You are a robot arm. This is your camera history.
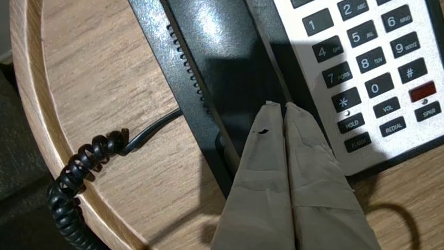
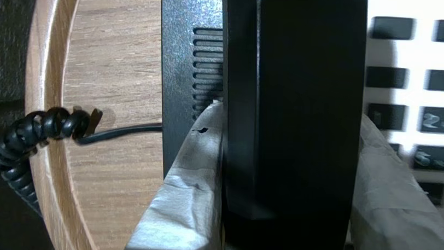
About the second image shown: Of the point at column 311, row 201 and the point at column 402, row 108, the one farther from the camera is the point at column 402, row 108.
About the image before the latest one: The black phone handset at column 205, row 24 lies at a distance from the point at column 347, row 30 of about three inches.
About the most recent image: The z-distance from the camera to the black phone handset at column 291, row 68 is four inches.
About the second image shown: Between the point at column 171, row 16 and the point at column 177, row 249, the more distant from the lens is the point at column 171, row 16.
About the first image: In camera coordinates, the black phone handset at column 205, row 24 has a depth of seven inches.
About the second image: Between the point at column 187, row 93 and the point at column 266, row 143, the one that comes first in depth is the point at column 266, row 143.
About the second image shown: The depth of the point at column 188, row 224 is three inches.
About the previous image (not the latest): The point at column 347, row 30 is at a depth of eight inches.
